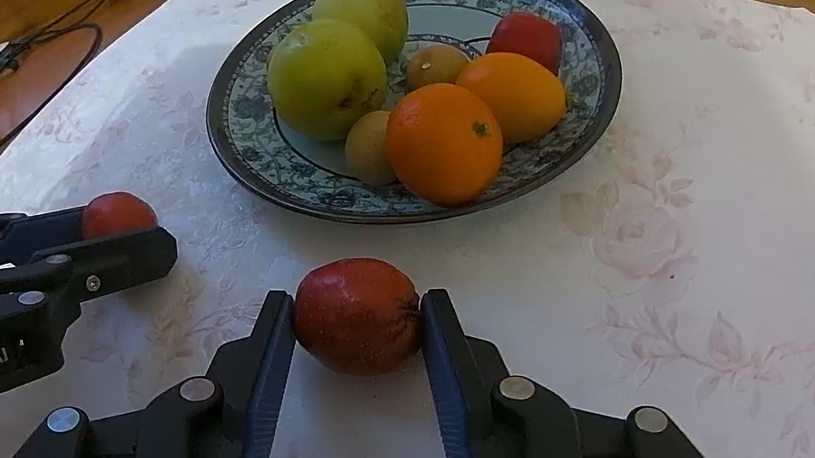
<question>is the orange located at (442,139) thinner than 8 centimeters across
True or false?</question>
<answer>true</answer>
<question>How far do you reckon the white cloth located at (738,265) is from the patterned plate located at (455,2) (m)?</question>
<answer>0.185 meters</answer>
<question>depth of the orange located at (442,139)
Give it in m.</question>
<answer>0.123 meters</answer>
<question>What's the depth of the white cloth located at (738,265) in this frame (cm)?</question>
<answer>10.8 centimeters</answer>
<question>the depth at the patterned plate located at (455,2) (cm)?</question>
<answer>22.6 centimeters</answer>
